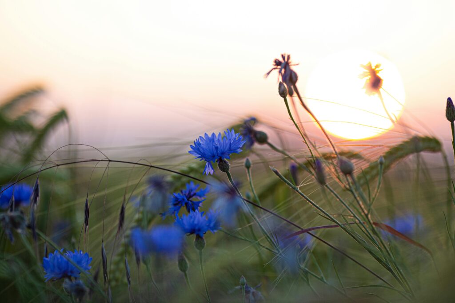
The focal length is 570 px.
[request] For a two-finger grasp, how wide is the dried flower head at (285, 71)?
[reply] 1.0 inches.
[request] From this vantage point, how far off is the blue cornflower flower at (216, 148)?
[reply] 15.5 inches.
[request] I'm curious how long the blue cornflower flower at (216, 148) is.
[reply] 1.4 inches.
